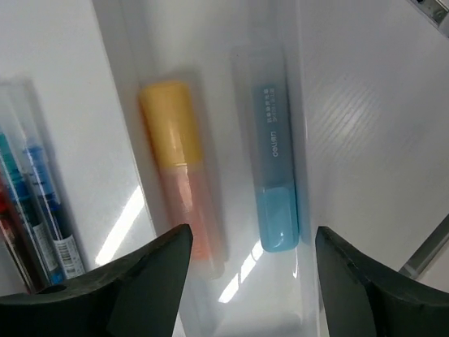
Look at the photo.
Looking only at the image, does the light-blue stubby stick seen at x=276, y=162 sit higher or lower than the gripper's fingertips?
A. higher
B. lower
A.
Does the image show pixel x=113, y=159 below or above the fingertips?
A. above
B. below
A.
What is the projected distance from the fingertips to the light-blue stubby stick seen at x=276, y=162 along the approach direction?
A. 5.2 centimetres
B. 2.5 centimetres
A.
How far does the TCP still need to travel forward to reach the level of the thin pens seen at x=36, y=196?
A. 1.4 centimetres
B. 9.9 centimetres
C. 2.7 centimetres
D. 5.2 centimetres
C.
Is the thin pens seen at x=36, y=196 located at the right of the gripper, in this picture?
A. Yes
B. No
B.
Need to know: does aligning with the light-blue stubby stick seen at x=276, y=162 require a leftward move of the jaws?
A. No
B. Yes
A.
